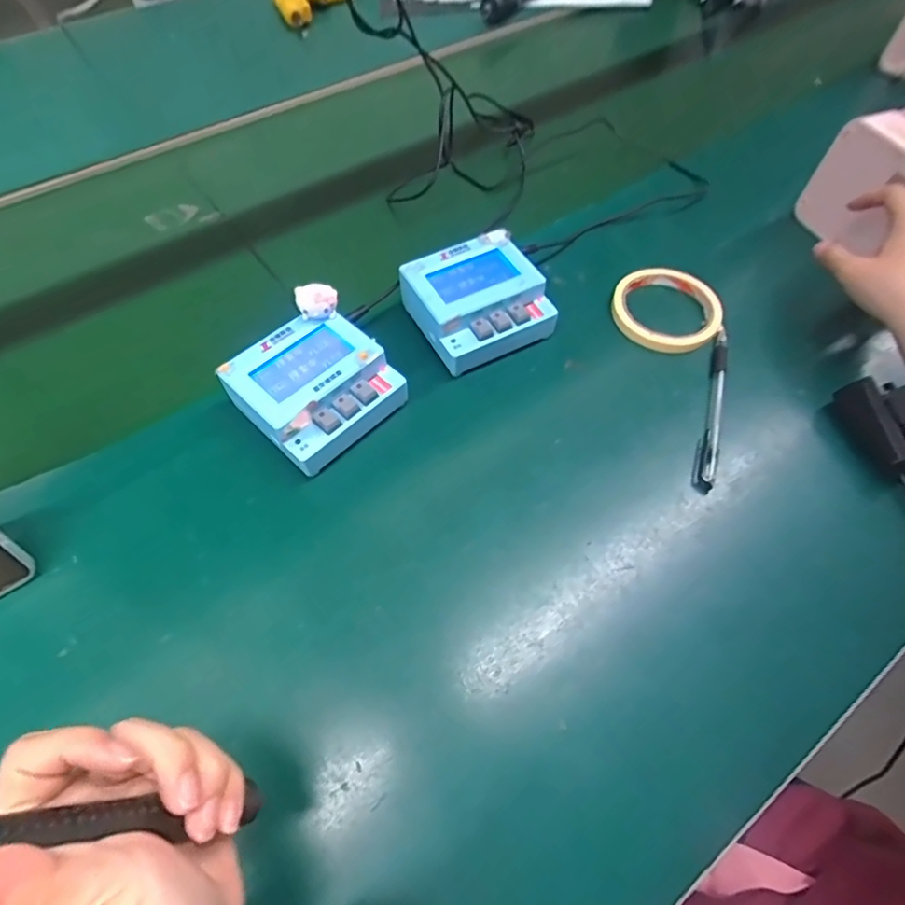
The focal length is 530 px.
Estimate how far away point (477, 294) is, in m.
0.43
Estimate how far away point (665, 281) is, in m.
0.46
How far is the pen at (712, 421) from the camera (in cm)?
41.8
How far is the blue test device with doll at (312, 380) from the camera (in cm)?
39.9
